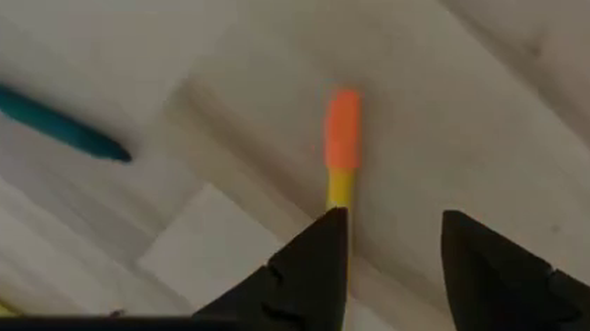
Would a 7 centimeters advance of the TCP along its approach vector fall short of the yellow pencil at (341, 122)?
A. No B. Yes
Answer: A
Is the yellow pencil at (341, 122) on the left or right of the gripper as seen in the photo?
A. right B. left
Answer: B
